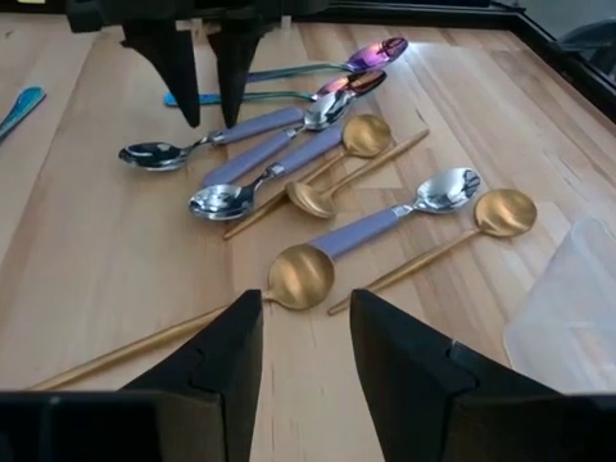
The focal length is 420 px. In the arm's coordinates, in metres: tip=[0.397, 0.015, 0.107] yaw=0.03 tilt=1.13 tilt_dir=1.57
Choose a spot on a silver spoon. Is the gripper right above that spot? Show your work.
Silver spoon: at (445, 193)
Going straight down, the gripper lands at: (277, 444)
Error right in the picture ≈ 0.120 m
Error up in the picture ≈ 0.165 m
Picture right, in the arm's axes = (cos(yaw), sin(yaw)) = (cos(0.03), sin(0.03)) = (1.000, 0.030)
Picture up, in the arm's axes = (-sin(yaw), cos(yaw)) = (-0.030, 1.000)
Move = error right × picture right + error up × picture up = 0.120 × (1.000, 0.030) + 0.165 × (-0.030, 1.000) = (0.115, 0.169) m
Goal = tip + move = (0.397, 0.015) + (0.115, 0.169) = (0.512, 0.184) m
Distance to move = √(0.115² + 0.169²) = 0.204 m
Lined up (within 0.02 m)? 0.204 ≥ 0.02, so no
